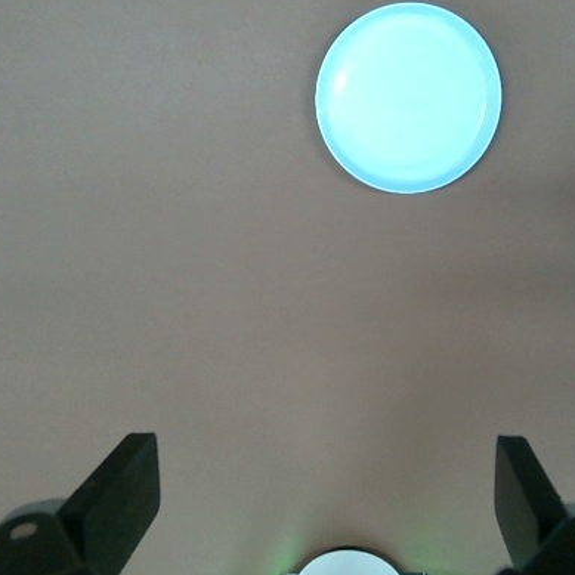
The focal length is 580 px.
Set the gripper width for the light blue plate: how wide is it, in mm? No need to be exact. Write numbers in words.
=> One hundred eighty-four millimetres.
